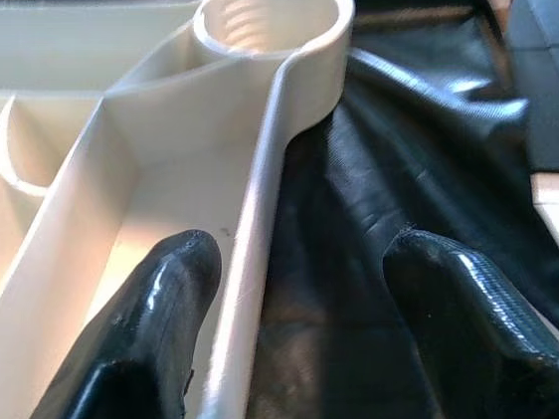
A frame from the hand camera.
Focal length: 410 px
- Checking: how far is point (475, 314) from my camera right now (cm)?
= 6.7
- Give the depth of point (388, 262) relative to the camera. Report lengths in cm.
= 10.3
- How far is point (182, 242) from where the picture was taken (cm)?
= 8.9
